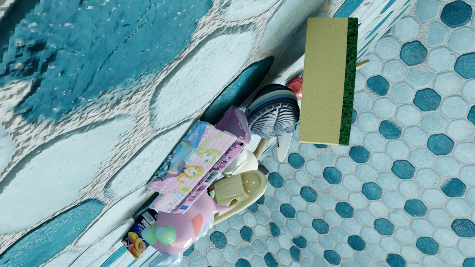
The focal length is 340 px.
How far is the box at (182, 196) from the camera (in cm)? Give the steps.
Opposite edges: (242, 111), (153, 208)
True span ≈ 23.5 cm
Span in the image = √((242 - 153)² + (208 - 111)²) = 132 px
Distance = focal length × true span / span in the image = 340 × 23.5 / 132 = 60.5 cm
